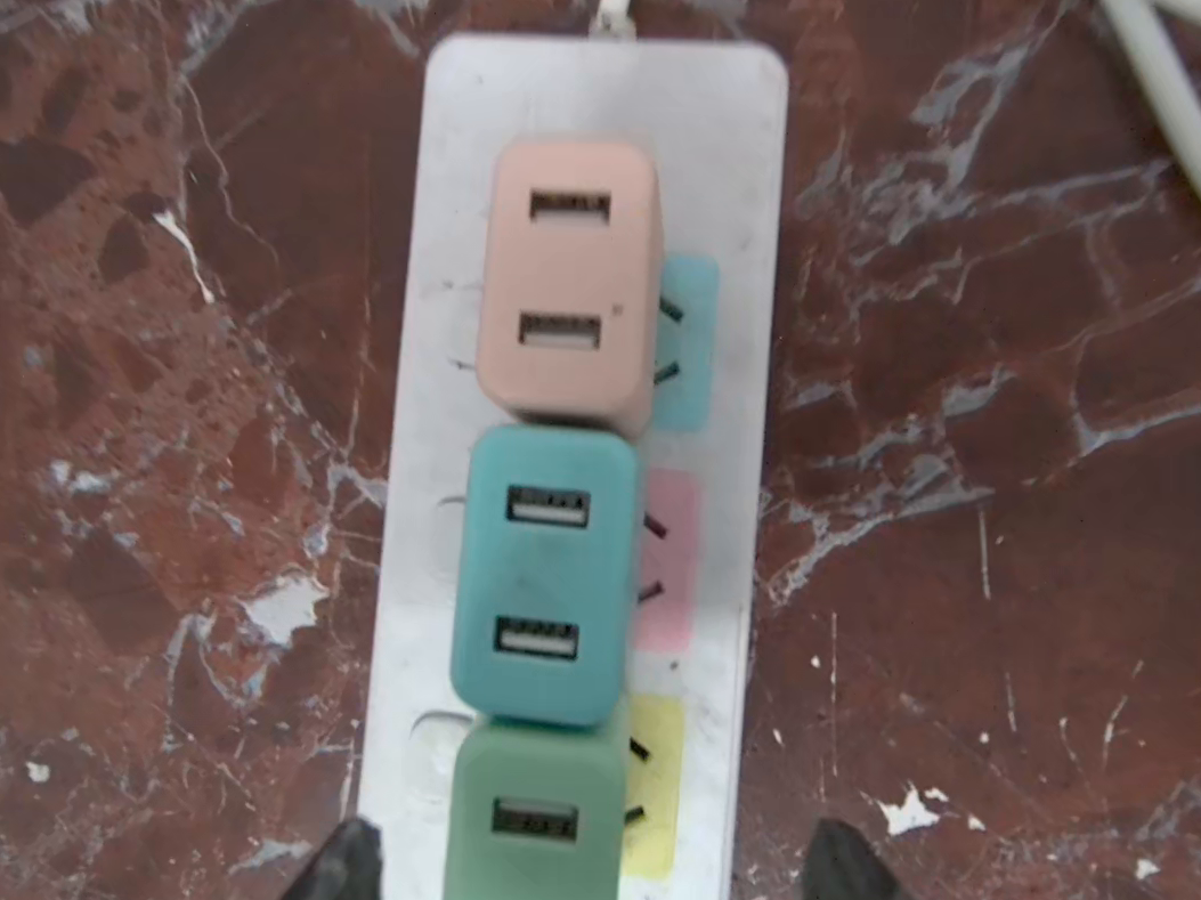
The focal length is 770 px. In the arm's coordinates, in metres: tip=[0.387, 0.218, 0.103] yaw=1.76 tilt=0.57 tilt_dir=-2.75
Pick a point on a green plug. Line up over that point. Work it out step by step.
Green plug: pixel (538, 784)
Where the gripper would land: (589, 797)
Gap right in the picture ≈ -0.008 m
Gap up in the picture ≈ 0.002 m
Picture right, in the arm's axes = (cos(yaw), sin(yaw)) = (cos(1.76), sin(1.76)) = (-0.188, 0.982)
Picture up, in the arm's axes = (-sin(yaw), cos(yaw)) = (-0.982, -0.188)
Move = gap right * picture right + gap up * picture up = -0.008 * (-0.188, 0.982) + 0.002 * (-0.982, -0.188) = (0.000, -0.008) m
Goal = tip + move = (0.387, 0.218) + (0.000, -0.008) = (0.387, 0.210) m
Distance to move = sqrt(0.000^2 + (-0.008)^2) = 0.008 m
Already lined up (within 0.02 m)? 0.008 < 0.02, so yes
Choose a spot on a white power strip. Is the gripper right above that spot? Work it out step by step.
White power strip: pixel (683, 99)
Where the gripper would land: (589, 797)
Gap right in the picture ≈ 0.015 m
Gap up in the picture ≈ 0.117 m
Picture right, in the arm's axes = (cos(yaw), sin(yaw)) = (cos(1.76), sin(1.76)) = (-0.188, 0.982)
Picture up, in the arm's axes = (-sin(yaw), cos(yaw)) = (-0.982, -0.188)
Move = gap right * picture right + gap up * picture up = 0.015 * (-0.188, 0.982) + 0.117 * (-0.982, -0.188) = (-0.118, -0.007) m
Goal = tip + move = (0.387, 0.218) + (-0.118, -0.007) = (0.269, 0.211) m
Distance to move = sqrt((-0.118)^2 + (-0.007)^2) = 0.118 m
Lined up (within 0.02 m)? 0.118 >= 0.02, so no
